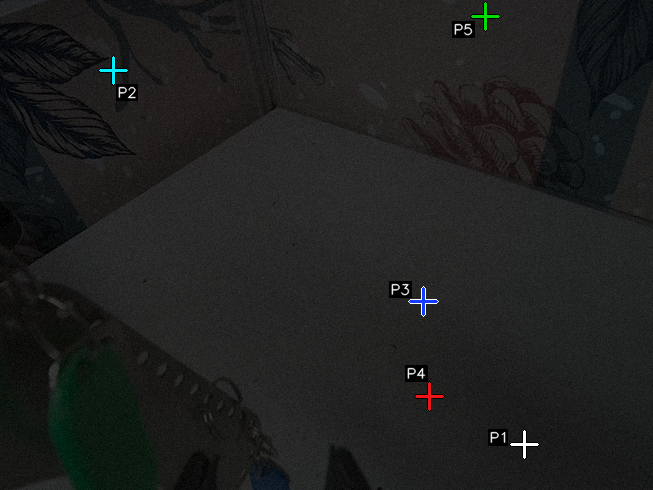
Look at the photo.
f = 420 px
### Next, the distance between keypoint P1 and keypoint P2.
about 73.9 cm

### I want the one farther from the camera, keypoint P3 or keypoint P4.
keypoint P3

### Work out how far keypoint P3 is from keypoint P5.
about 34.9 cm

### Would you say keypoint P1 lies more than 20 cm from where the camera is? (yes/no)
yes

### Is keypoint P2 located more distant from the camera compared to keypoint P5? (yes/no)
yes

